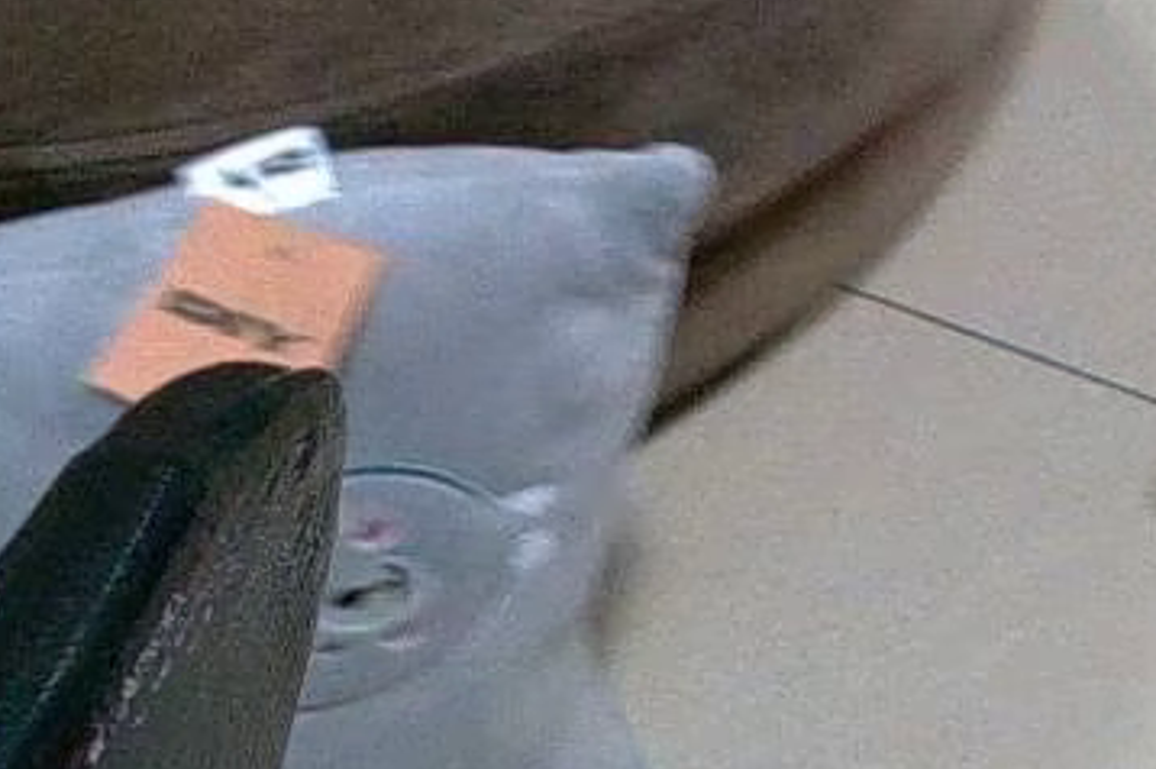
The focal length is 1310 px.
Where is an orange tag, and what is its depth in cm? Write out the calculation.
Position in the image: (266, 292)
Edges: (160, 281), (333, 367)
Span in the image = √((333 − 160)² + (367 − 281)²) = 193 px
True span ≈ 4.0 cm
Depth = focal length × true span / span in the image = 1310 × 4.0 / 193 = 27.2 cm
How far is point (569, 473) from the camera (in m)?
0.317
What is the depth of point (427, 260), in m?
0.281
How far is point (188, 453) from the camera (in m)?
0.079
